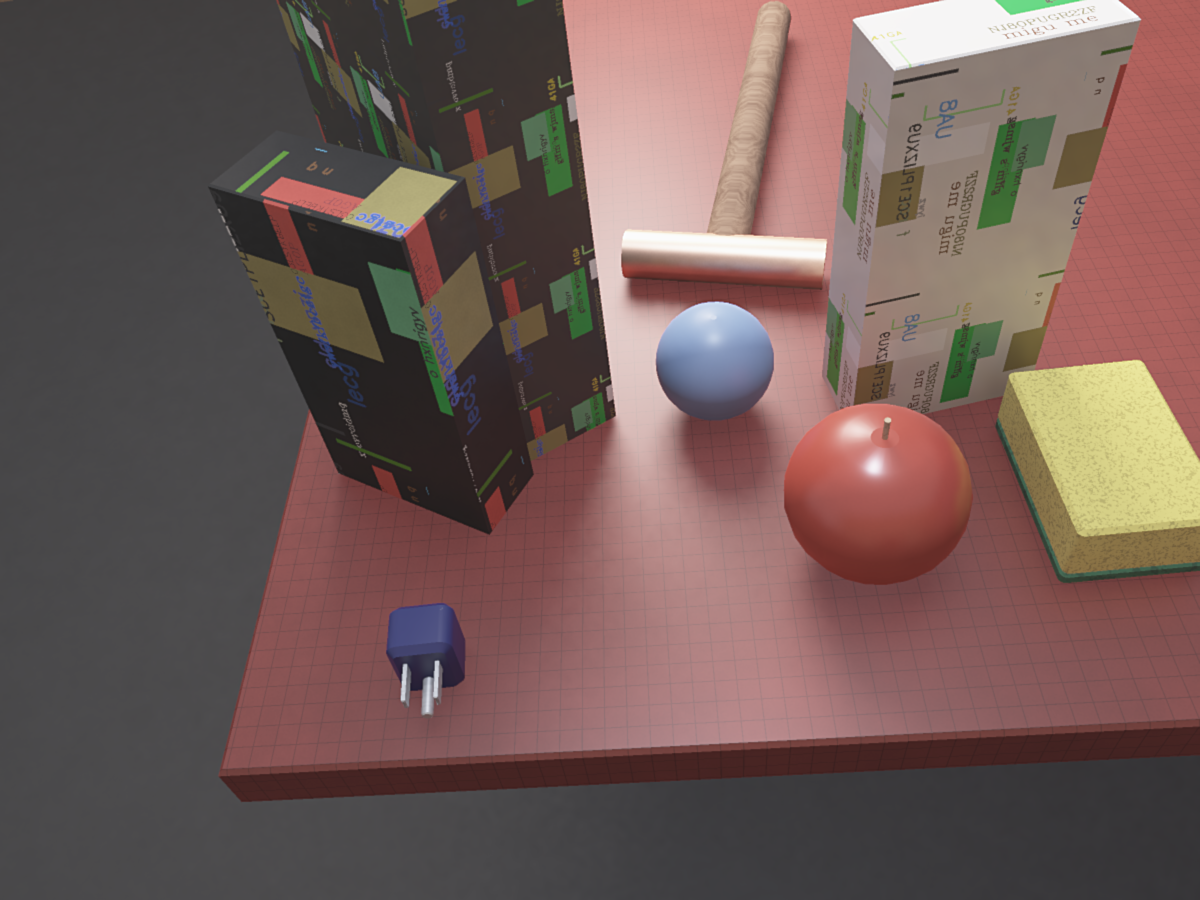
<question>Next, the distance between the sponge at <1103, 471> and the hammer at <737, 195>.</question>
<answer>about 259 mm</answer>
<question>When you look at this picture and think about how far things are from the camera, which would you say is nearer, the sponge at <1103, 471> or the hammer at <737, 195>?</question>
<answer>the sponge</answer>
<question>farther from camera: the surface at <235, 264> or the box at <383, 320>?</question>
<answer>the surface at <235, 264></answer>
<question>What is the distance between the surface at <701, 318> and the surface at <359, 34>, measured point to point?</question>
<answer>about 189 mm</answer>
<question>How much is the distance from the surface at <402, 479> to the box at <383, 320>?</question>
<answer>about 109 mm</answer>
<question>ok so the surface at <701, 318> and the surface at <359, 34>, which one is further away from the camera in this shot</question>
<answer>the surface at <701, 318></answer>
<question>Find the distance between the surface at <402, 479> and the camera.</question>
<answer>about 477 mm</answer>
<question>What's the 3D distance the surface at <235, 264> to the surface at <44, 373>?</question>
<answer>about 425 mm</answer>
